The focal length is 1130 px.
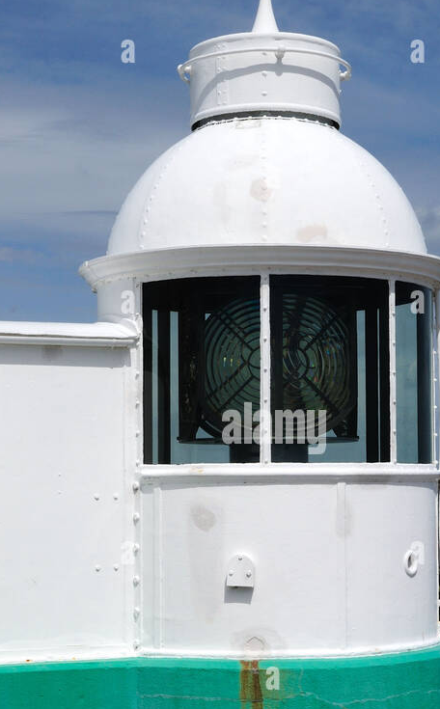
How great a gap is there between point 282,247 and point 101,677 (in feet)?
10.5

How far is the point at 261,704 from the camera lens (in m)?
7.41

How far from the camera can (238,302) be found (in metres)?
8.03

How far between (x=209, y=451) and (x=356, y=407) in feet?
3.71

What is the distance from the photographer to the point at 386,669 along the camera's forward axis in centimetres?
760

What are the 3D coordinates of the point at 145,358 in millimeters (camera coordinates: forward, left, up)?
(8124, 532, -31)

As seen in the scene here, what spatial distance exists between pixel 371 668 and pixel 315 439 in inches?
65.8

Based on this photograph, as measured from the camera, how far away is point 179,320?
820 centimetres

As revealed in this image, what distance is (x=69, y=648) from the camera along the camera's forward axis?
25.4 feet

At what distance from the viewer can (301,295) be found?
8.01m

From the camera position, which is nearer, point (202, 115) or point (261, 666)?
point (261, 666)

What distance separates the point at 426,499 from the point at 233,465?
1.64 m

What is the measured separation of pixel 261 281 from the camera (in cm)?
792

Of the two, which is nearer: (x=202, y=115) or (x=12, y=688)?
(x=12, y=688)

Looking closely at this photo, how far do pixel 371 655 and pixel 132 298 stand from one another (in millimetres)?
3053

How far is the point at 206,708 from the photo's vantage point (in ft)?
24.5

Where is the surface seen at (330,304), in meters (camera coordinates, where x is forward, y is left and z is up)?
(8.20, -0.80, 0.36)

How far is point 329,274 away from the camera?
7993 mm

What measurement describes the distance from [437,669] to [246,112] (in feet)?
14.4

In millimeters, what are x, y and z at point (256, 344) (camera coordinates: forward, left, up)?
(7994, -256, 66)
